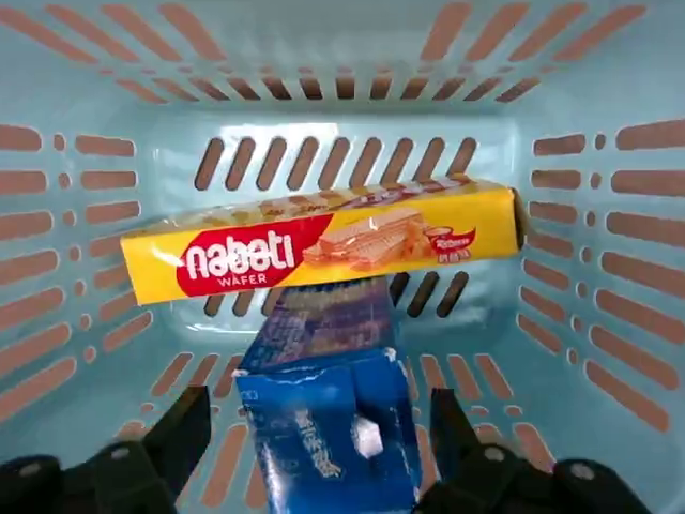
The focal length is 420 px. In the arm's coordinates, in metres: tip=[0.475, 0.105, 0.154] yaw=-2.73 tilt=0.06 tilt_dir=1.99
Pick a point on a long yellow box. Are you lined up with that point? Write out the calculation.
Long yellow box: pixel (321, 245)
Going straight down, the gripper lands at: (322, 397)
Error right in the picture ≈ -0.004 m
Error up in the picture ≈ 0.049 m
Picture right, in the arm's axes = (cos(yaw), sin(yaw)) = (cos(-2.73), sin(-2.73)) = (-0.916, -0.400)
Picture up, in the arm's axes = (-sin(yaw), cos(yaw)) = (0.400, -0.916)
Move = error right × picture right + error up × picture up = -0.004 × (-0.916, -0.400) + 0.049 × (0.400, -0.916) = (0.023, -0.043) m
New position = tip + move = (0.475, 0.105) + (0.023, -0.043) = (0.498, 0.062) m
Distance to move = √(0.023² + (-0.043)²) = 0.049 m
Lined up (within 0.02 m)? 0.049 ≥ 0.02, so no
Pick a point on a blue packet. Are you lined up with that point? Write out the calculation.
Blue packet: pixel (332, 439)
Going straight down, the gripper lands at: (322, 397)
Error right in the picture ≈ 0.005 m
Error up in the picture ≈ -0.003 m
Picture right, in the arm's axes = (cos(yaw), sin(yaw)) = (cos(-2.73), sin(-2.73)) = (-0.916, -0.400)
Picture up, in the arm's axes = (-sin(yaw), cos(yaw)) = (0.400, -0.916)
Move = error right × picture right + error up × picture up = 0.005 × (-0.916, -0.400) + (-0.003) × (0.400, -0.916) = (-0.006, 0.001) m
New position = tip + move = (0.475, 0.105) + (-0.006, 0.001) = (0.469, 0.106) m
Distance to move = √((-0.006)² + 0.001²) = 0.006 m
Lined up (within 0.02 m)? 0.006 < 0.02, so yes
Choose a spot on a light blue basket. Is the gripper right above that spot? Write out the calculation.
Light blue basket: pixel (599, 161)
Going straight down, the gripper lands at: (322, 397)
Error right in the picture ≈ 0.134 m
Error up in the picture ≈ 0.089 m
Picture right, in the arm's axes = (cos(yaw), sin(yaw)) = (cos(-2.73), sin(-2.73)) = (-0.916, -0.400)
Picture up, in the arm's axes = (-sin(yaw), cos(yaw)) = (0.400, -0.916)
Move = error right × picture right + error up × picture up = 0.134 × (-0.916, -0.400) + 0.089 × (0.400, -0.916) = (-0.087, -0.135) m
New position = tip + move = (0.475, 0.105) + (-0.087, -0.135) = (0.388, -0.030) m
Distance to move = √((-0.087)² + (-0.135)²) = 0.161 m
Lined up (within 0.02 m)? 0.161 ≥ 0.02, so no
